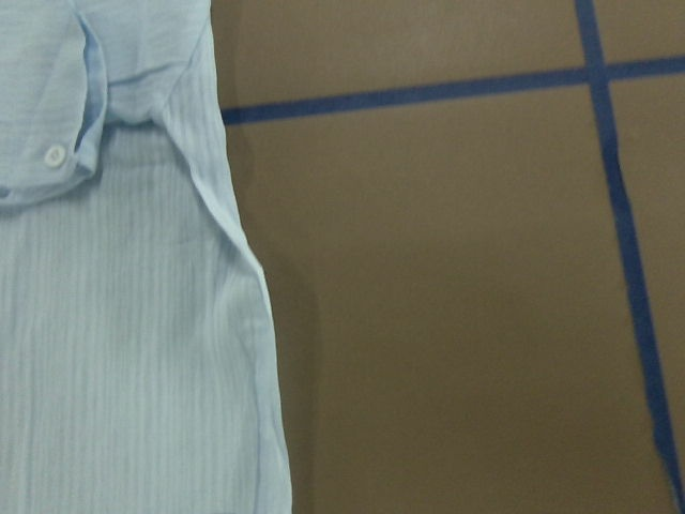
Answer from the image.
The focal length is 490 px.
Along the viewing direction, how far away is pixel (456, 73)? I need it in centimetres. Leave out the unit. 26.4
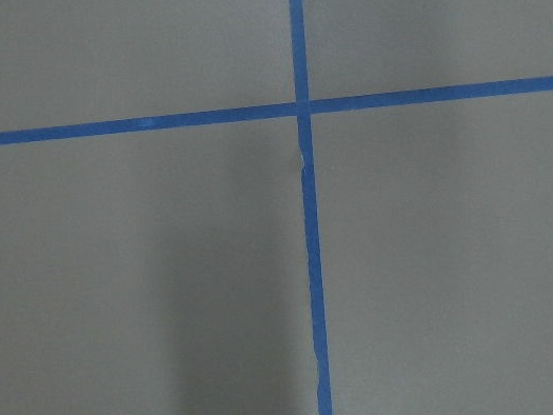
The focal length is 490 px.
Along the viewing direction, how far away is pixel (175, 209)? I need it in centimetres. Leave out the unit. 37.4
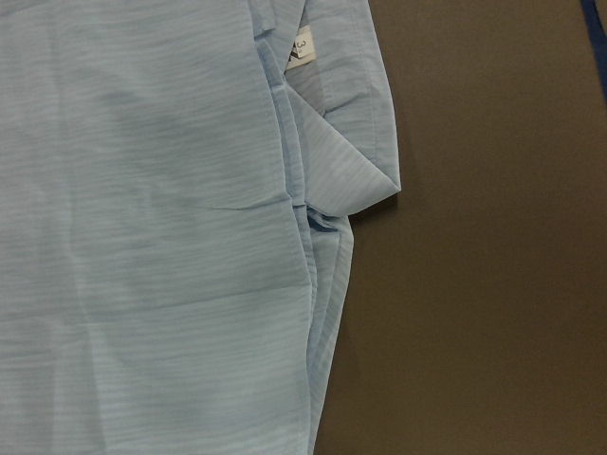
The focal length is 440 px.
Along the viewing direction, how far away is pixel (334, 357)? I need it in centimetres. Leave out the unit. 27.2
